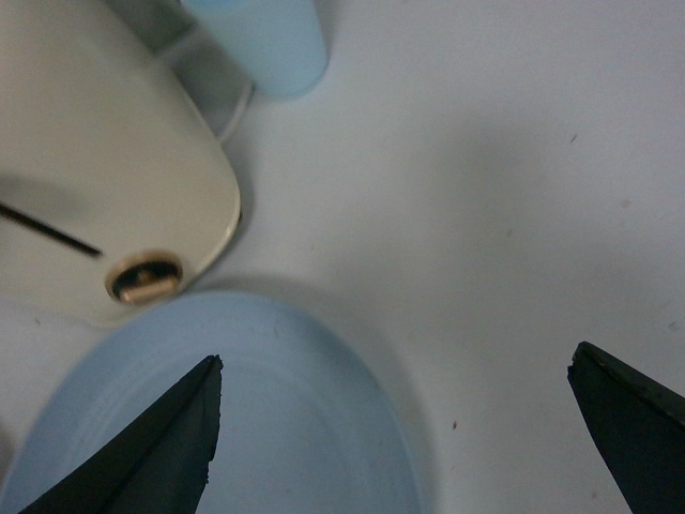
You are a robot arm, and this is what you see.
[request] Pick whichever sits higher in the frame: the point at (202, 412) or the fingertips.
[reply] the fingertips
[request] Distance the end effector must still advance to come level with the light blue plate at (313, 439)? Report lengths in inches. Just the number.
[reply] 2.5
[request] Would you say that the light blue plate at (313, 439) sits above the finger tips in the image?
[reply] no
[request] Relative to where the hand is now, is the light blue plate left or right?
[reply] left
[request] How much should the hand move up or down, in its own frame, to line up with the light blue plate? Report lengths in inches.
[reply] down by 4.5
